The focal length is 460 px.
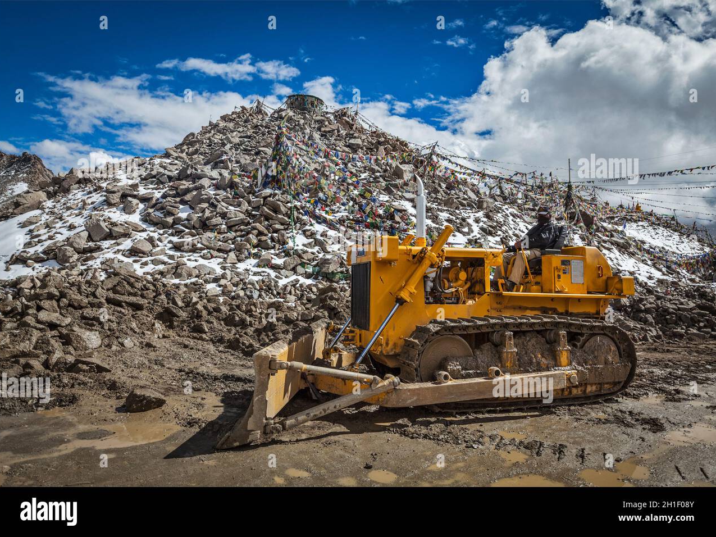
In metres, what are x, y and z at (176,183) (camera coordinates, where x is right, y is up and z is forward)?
(-7.60, 3.57, 19.33)

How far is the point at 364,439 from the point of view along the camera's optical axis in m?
5.18

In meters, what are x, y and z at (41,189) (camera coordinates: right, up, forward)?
(-15.15, 3.80, 22.05)

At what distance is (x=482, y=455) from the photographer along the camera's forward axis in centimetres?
477

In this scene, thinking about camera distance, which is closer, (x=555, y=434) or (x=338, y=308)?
(x=555, y=434)

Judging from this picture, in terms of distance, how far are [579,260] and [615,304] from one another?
9607 mm

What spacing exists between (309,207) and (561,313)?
13.0 m

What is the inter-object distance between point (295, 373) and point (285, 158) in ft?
52.6

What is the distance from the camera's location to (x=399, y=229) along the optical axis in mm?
18518

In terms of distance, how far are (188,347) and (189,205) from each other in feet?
31.0

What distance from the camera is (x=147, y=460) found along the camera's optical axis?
455 centimetres

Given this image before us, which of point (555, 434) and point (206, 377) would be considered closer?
point (555, 434)

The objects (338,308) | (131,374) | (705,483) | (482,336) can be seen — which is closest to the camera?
(705,483)

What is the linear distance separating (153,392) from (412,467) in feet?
13.4

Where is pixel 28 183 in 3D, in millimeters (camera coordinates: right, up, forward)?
(-27064, 7005, 37917)

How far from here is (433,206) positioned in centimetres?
2291

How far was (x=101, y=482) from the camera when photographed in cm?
403

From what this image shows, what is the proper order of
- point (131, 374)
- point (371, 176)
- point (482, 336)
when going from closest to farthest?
point (482, 336) → point (131, 374) → point (371, 176)

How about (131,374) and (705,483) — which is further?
(131,374)

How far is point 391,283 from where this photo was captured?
655 centimetres

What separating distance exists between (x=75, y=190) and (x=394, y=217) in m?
14.6

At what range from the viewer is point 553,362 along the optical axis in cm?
671

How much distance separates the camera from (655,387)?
7724 mm
